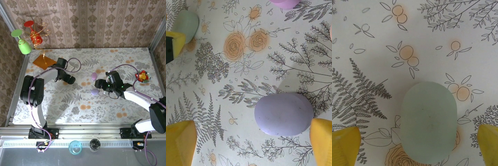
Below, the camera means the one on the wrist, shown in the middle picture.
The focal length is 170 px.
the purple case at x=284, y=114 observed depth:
16.3 centimeters
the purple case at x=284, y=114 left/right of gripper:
Right
